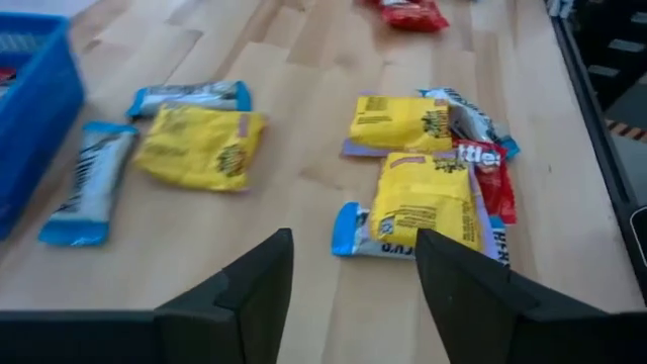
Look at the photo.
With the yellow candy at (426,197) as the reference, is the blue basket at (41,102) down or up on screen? up
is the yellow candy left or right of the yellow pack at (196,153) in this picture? right
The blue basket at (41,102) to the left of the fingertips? yes
